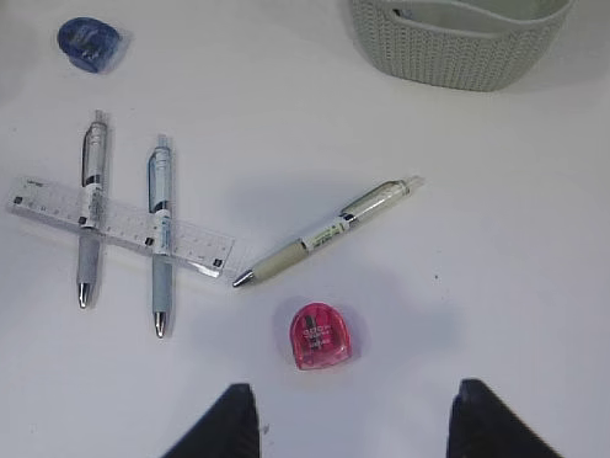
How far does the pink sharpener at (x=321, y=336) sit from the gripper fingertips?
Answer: 259 millimetres
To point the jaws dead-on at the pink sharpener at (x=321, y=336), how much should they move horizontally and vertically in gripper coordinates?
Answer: left 14 millimetres / down 120 millimetres
